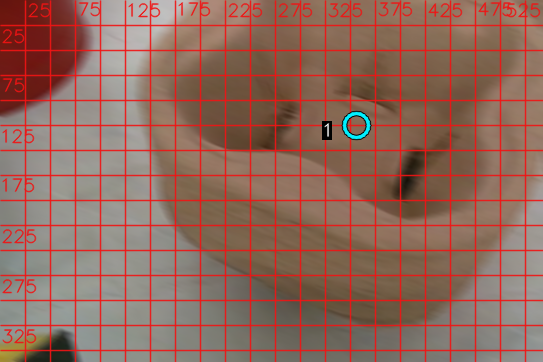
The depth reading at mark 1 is 183 mm.
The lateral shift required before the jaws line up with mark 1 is 7 mm to the right.
